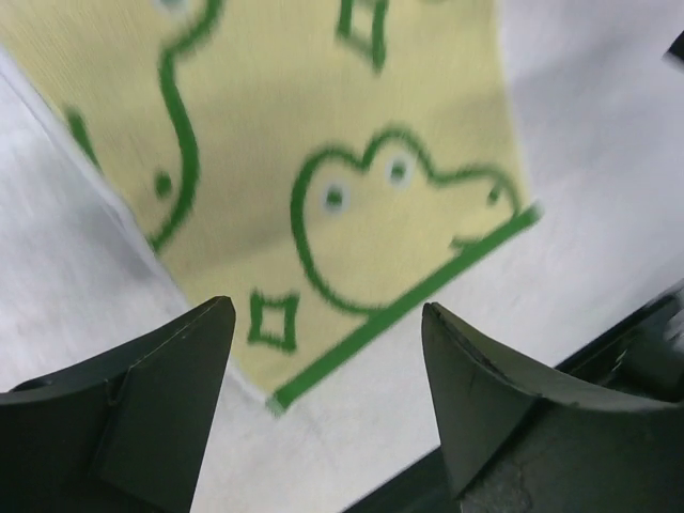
In the real scene, the towel at (320, 129) and the spot at pixel (205, 95) are separated by 63 mm, point to point.
The distance from the camera to the towel at (320, 129) comes out to 233 mm.
Between the spot at pixel (190, 146) and the spot at pixel (298, 192), the lens is nearest to the spot at pixel (190, 146).
The real-world distance between the spot at pixel (431, 276) and the spot at pixel (668, 181) is approximately 302 mm.
The distance from the spot at pixel (325, 293) to the spot at pixel (190, 146) is 114 mm.
distance from the spot at pixel (298, 192) to the spot at pixel (110, 410) is roughly 176 mm
Measured from the camera, the spot at pixel (431, 276) is 298 mm away.
